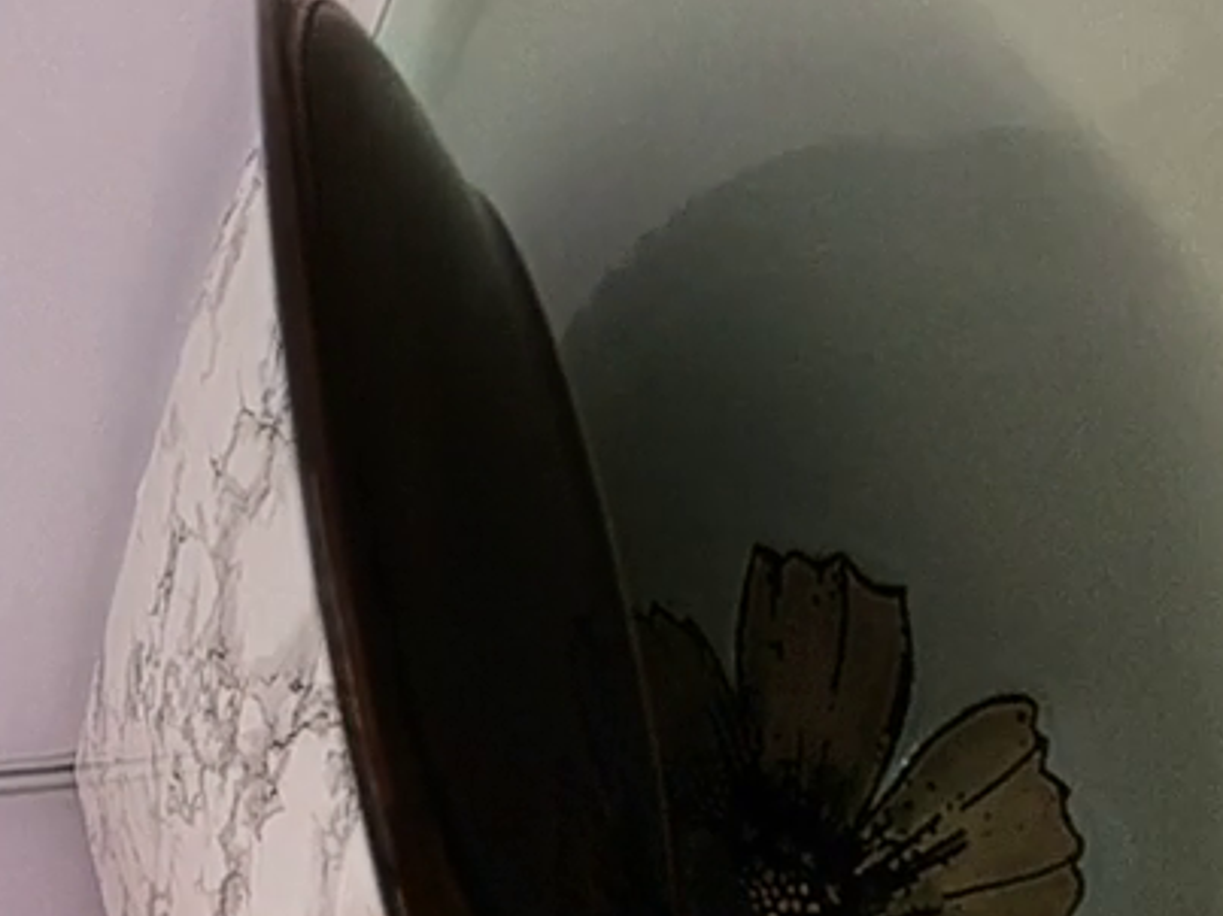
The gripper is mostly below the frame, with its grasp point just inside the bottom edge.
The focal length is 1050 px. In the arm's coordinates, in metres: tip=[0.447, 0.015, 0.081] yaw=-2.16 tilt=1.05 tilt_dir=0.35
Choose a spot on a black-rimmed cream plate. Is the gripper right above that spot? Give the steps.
Black-rimmed cream plate: at (1075, 316)
Where the gripper would land: (836, 809)
Offset right in the picture ≈ 0.034 m
Offset up in the picture ≈ 0.055 m
Picture right, in the arm's axes = (cos(yaw), sin(yaw)) = (cos(-2.16), sin(-2.16)) = (-0.556, -0.831)
Picture up, in the arm's axes = (-sin(yaw), cos(yaw)) = (0.831, -0.556)
Move = offset right × picture right + offset up × picture up = 0.034 × (-0.556, -0.831) + 0.055 × (0.831, -0.556) = (0.027, -0.059) m
New position = tip + move = (0.447, 0.015) + (0.027, -0.059) = (0.474, -0.044) m
Distance to move = √(0.027² + (-0.059)²) = 0.065 m
Lined up (within 0.02 m)? 0.065 ≥ 0.02, so no
